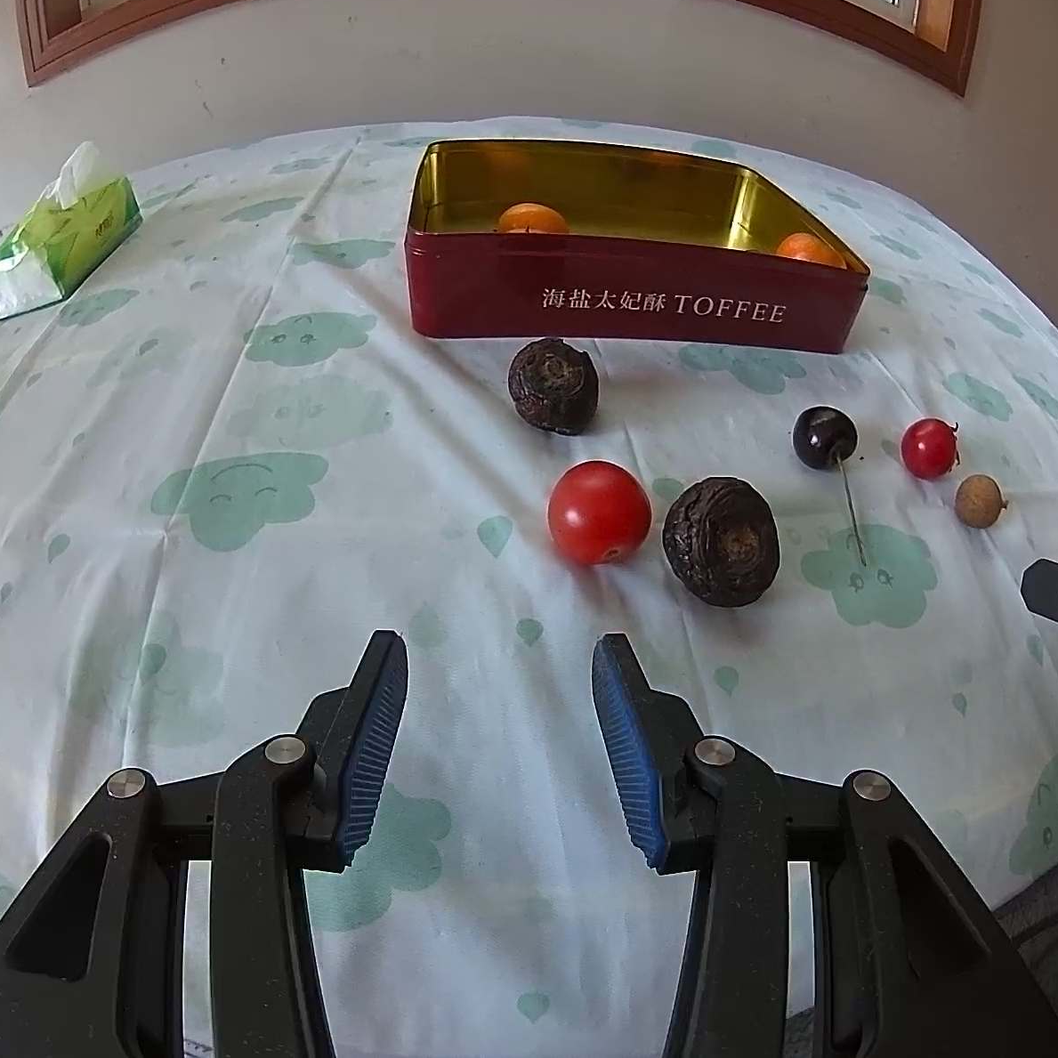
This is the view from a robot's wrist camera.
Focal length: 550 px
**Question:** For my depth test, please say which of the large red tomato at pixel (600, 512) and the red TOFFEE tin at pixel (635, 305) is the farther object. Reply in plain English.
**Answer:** In this photo, of the large red tomato at pixel (600, 512) and the red TOFFEE tin at pixel (635, 305), the more distant one is the red TOFFEE tin.

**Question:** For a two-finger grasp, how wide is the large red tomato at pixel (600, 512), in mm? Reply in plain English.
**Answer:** A gripper closing on the large red tomato at pixel (600, 512) needs an opening of about 31mm.

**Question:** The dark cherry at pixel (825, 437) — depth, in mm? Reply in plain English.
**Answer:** From where the picture was taken, the dark cherry at pixel (825, 437) is about 185mm away.

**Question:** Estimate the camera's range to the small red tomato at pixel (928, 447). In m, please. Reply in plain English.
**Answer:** The estimated depth of the small red tomato at pixel (928, 447) from the camera is 0.184m.

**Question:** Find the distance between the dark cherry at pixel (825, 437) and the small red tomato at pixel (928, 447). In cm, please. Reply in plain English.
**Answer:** A string stretched from the dark cherry at pixel (825, 437) to the small red tomato at pixel (928, 447) would measure 6.0cm.

